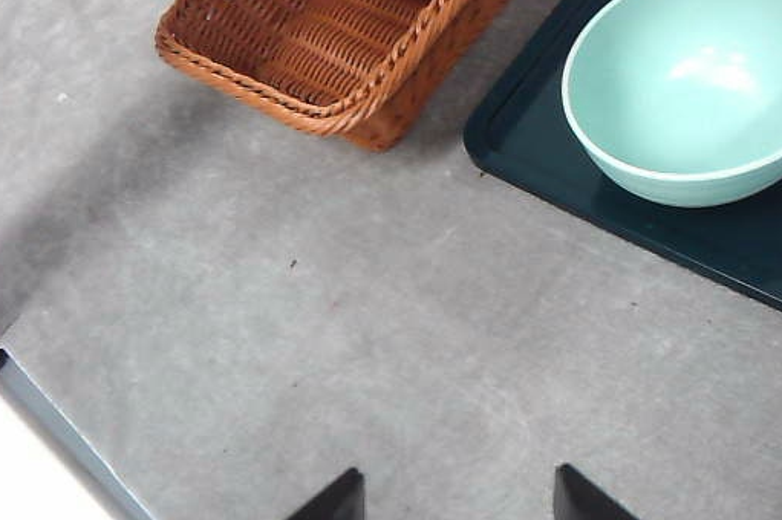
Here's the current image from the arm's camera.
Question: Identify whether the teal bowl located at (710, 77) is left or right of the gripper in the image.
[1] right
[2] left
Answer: 1

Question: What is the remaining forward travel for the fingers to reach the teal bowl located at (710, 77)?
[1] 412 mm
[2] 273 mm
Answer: 2

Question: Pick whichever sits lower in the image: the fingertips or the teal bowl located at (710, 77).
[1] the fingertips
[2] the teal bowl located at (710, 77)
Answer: 1

